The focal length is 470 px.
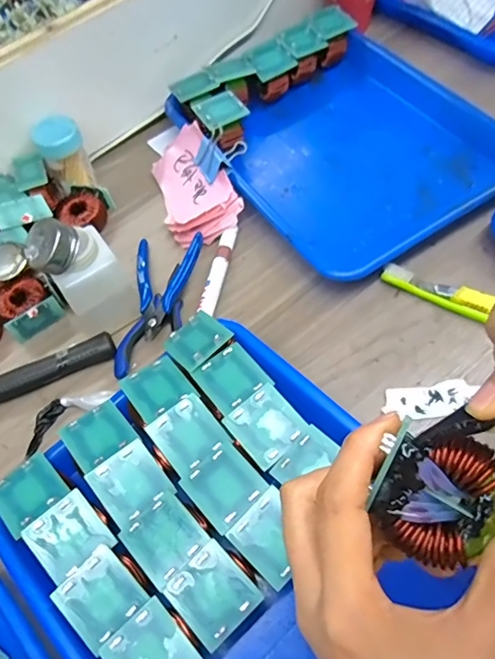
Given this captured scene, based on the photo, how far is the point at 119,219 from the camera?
516 mm

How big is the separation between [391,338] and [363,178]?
7.73 inches

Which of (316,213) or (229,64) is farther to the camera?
(229,64)

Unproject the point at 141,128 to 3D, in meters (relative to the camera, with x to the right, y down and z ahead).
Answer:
(-0.126, -0.237, 0.584)

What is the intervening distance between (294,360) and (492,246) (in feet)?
0.702

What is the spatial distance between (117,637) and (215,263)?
313 millimetres

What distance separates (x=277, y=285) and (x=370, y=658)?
34.3 cm

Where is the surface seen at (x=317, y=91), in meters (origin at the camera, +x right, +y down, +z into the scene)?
(0.082, -0.283, 0.605)

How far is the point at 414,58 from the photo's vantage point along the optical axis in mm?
678

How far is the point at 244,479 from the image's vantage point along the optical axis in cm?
30.9

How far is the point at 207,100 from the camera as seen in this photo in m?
0.532

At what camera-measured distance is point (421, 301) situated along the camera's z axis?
17.01 inches

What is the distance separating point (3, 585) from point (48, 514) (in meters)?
0.062

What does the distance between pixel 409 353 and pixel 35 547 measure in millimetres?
322

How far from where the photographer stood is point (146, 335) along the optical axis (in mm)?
412

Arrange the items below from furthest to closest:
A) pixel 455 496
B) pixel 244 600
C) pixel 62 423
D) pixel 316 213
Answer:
pixel 316 213 → pixel 62 423 → pixel 244 600 → pixel 455 496

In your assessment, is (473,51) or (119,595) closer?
(119,595)

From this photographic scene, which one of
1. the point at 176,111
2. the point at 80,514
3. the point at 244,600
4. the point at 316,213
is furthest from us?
the point at 176,111

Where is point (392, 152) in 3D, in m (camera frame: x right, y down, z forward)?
(0.154, -0.187, 0.539)

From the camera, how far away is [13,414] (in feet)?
1.305

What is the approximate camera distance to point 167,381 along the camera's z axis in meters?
0.355

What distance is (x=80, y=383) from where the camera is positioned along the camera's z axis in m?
0.411

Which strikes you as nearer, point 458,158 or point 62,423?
point 62,423
